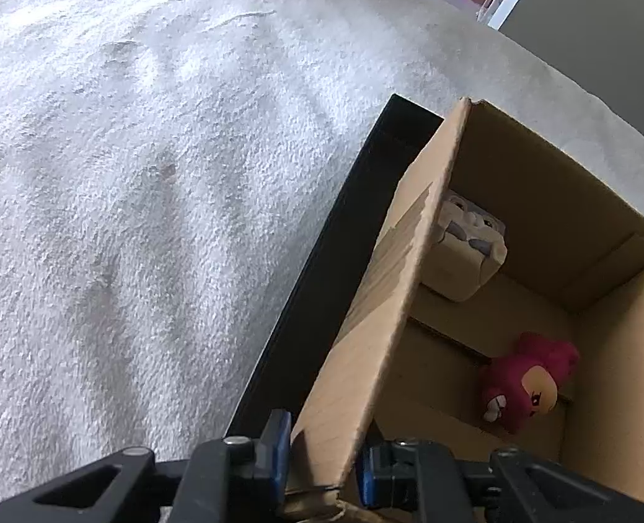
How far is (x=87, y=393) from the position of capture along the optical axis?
7.22 inches

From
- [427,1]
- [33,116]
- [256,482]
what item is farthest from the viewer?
[427,1]

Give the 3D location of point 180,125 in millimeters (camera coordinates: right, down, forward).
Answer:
(-91, -90, 283)

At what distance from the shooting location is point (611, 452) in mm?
178

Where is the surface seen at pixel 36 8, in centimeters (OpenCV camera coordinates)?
(-27.5, -25.6, 33.7)

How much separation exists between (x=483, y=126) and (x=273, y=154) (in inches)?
5.50

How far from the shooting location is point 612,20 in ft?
3.74

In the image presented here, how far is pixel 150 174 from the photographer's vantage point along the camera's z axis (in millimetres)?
255

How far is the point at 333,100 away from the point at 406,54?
0.444 ft

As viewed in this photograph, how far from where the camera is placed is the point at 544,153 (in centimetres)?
20.4

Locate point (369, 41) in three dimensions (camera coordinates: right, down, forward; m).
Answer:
(0.047, -0.224, 0.429)

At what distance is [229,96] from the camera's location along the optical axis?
31.6 cm

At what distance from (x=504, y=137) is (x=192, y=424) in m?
0.20

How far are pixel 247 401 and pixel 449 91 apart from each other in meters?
0.36

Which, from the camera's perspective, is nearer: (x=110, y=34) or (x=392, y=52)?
(x=110, y=34)

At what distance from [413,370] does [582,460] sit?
10.5 centimetres

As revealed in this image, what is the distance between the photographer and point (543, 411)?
204 millimetres

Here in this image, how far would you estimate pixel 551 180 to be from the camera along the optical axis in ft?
0.69

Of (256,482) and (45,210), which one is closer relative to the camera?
(256,482)

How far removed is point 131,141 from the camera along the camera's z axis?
26.6 centimetres

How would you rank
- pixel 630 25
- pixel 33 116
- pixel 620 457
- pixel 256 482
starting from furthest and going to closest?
pixel 630 25, pixel 33 116, pixel 620 457, pixel 256 482

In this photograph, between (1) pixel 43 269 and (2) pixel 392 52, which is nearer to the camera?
(1) pixel 43 269

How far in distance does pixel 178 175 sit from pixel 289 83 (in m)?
0.14
